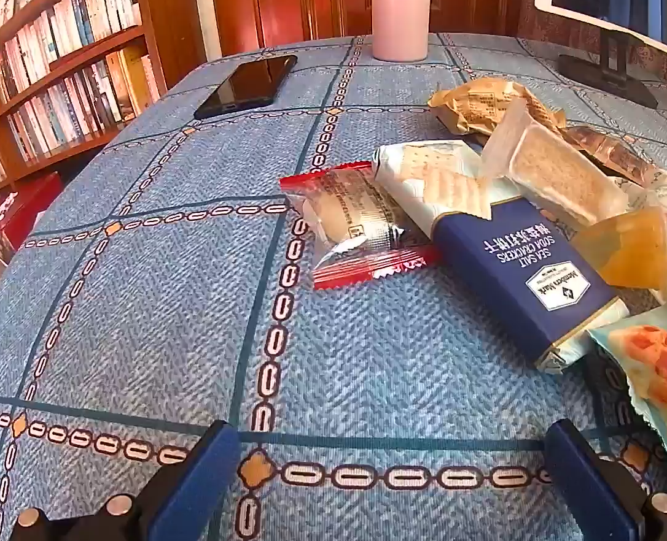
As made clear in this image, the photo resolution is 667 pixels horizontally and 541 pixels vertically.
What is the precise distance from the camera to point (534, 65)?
1.234 ft

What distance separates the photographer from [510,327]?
0.365 ft

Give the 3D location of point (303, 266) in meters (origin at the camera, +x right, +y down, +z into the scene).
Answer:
(-0.013, -0.002, 0.160)

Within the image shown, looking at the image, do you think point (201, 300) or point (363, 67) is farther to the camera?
point (363, 67)

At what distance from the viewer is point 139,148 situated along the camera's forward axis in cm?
29.3

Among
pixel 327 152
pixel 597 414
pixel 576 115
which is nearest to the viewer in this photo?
pixel 597 414

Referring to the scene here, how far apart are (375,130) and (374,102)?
0.057m

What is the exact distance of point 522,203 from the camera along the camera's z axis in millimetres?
144

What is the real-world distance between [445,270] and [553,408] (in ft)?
0.231

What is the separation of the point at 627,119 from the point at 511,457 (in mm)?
358

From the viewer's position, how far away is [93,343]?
145mm

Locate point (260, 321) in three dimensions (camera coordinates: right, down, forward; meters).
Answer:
(-0.028, 0.019, 0.143)

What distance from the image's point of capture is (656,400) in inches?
3.08

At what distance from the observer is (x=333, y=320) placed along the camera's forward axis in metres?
0.139

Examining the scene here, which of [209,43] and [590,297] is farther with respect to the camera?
[209,43]

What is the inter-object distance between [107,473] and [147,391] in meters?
0.036

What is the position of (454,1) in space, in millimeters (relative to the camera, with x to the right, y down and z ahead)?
(272, -710, 758)

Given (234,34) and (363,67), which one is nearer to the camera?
(363,67)

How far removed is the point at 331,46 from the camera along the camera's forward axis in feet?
1.508

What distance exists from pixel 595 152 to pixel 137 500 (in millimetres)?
261

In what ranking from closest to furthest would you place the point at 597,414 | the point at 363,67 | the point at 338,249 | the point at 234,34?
the point at 597,414, the point at 338,249, the point at 363,67, the point at 234,34

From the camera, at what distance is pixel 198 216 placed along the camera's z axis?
200mm

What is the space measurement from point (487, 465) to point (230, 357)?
9.5 cm
